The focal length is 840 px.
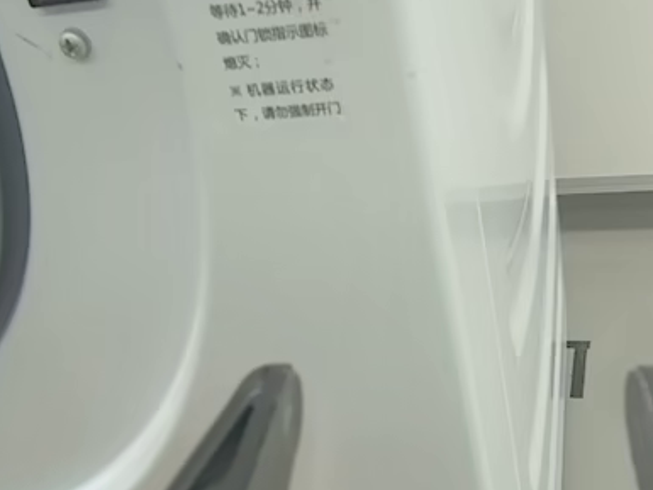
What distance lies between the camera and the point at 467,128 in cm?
25.1

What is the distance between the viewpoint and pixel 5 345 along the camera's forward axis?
1.041 ft

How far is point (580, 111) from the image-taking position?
83.1 centimetres

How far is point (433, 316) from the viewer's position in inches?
9.60

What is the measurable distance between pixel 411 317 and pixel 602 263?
68.5cm

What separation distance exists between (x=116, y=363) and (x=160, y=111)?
0.10 metres

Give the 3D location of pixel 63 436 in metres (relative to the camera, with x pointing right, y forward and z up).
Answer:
(-0.104, 0.336, -0.076)

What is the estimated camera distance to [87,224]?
27.9 cm

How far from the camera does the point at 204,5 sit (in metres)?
0.21

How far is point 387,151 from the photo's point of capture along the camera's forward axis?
0.723 ft

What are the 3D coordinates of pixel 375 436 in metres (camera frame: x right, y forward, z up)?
(0.016, 0.275, -0.064)

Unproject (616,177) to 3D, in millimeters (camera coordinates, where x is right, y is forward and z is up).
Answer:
(301, 861, 73)

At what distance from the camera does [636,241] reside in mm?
898

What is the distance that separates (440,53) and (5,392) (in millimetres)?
215

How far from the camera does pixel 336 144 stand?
0.22 meters
